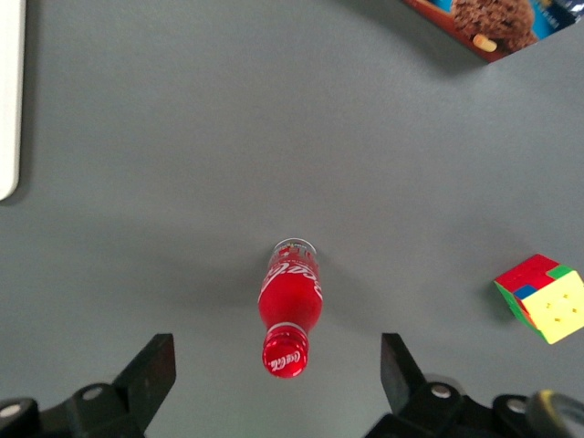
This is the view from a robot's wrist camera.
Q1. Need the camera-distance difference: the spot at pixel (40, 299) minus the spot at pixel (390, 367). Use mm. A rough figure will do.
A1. About 286 mm

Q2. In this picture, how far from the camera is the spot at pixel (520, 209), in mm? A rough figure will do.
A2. About 372 mm

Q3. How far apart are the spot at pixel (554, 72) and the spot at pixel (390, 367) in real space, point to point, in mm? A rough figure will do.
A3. About 371 mm

